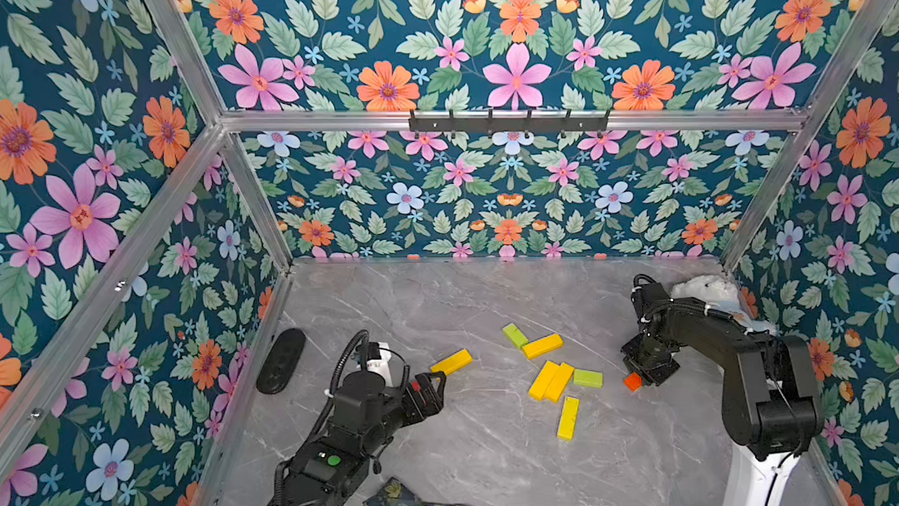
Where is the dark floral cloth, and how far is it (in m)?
(394, 505), 0.806 m
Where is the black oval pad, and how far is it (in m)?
(285, 347), 1.014 m
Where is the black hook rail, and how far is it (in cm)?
(452, 123), 93.5 cm
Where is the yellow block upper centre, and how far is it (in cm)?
(551, 343), 105.4 cm
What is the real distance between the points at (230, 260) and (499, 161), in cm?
63.9
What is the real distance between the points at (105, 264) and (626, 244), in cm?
108.7
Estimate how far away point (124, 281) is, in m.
0.681
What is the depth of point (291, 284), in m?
1.189
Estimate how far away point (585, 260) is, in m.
1.247
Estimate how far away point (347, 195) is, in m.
1.108
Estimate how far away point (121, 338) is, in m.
0.731
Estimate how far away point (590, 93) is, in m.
0.922
